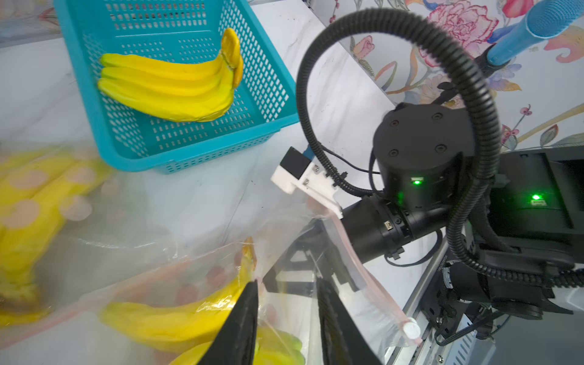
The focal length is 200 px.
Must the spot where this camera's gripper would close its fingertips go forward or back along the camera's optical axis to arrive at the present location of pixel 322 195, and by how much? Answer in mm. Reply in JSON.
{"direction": "forward", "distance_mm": 124}

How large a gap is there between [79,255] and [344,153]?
0.45 metres

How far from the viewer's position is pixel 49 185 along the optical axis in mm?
203

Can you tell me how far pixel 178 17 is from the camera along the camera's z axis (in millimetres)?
406

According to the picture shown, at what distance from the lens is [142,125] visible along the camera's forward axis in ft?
1.06

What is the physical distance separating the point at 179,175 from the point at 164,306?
16.9 centimetres

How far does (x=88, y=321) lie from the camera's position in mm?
234

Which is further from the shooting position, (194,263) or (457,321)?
(457,321)

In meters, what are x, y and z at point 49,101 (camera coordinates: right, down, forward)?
(-0.360, -0.107, 0.307)

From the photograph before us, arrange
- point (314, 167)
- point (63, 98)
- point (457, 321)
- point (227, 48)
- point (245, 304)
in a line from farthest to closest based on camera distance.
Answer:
point (457, 321) > point (63, 98) > point (227, 48) > point (314, 167) > point (245, 304)

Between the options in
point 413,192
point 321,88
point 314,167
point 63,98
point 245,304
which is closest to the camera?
point 245,304

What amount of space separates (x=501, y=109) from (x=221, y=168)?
630 mm

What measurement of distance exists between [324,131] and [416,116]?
0.30 meters

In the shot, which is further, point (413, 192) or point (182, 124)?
point (182, 124)

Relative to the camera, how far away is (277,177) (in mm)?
230

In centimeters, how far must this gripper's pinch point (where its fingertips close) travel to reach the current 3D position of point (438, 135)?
13.2

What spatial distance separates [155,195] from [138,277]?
0.10 metres

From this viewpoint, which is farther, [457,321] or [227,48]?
[457,321]

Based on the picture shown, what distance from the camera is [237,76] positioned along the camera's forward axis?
0.30 m

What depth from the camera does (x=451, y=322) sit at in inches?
14.18

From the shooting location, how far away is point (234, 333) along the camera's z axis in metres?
0.07

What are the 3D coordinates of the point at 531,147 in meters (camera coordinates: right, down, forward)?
(0.547, -0.064, 0.462)

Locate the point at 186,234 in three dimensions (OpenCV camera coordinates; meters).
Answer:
(-0.148, 0.076, 0.296)

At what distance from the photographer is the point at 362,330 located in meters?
0.18

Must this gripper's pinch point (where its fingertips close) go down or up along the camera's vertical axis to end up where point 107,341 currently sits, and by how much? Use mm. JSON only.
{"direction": "down", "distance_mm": 124}

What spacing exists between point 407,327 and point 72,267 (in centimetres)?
36.7

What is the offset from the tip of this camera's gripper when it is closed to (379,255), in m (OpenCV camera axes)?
(0.085, 0.018, 0.099)
